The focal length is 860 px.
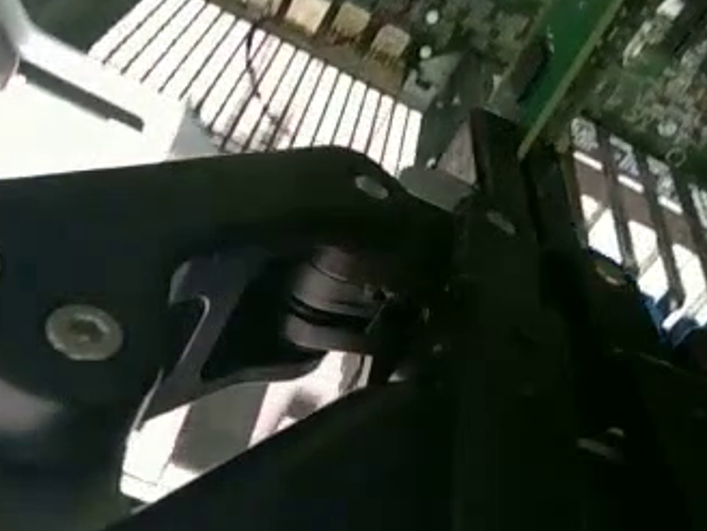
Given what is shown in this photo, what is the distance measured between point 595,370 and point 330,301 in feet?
0.115

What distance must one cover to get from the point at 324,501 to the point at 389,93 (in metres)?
0.281

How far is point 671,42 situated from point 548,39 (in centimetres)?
20.8

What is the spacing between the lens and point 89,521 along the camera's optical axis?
0.235 ft

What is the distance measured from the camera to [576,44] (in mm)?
154

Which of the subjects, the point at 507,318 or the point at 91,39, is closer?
the point at 507,318

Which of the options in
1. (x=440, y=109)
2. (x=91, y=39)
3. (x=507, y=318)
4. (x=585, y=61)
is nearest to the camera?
(x=507, y=318)

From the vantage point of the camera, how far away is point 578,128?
0.355m

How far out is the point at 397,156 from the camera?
30.6 centimetres

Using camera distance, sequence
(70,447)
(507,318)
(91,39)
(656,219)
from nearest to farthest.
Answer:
(70,447), (507,318), (91,39), (656,219)

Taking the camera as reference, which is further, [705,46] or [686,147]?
[686,147]

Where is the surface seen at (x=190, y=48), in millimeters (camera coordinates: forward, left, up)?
(295, 55, 74)

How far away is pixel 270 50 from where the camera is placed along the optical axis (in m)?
0.320

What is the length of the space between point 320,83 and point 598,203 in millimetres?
114

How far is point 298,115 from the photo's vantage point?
0.295 m

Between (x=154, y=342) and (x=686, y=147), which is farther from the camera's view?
(x=686, y=147)

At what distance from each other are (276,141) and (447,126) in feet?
0.288

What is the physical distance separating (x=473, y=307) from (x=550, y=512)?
2.8 cm

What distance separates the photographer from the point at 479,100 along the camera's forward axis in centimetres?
32.8

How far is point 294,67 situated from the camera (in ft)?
1.044

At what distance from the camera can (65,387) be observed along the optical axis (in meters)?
0.070

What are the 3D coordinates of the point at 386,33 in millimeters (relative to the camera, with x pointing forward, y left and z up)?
(345, -14, 95)

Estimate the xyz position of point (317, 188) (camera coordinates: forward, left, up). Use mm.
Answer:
(107, 4, 10)
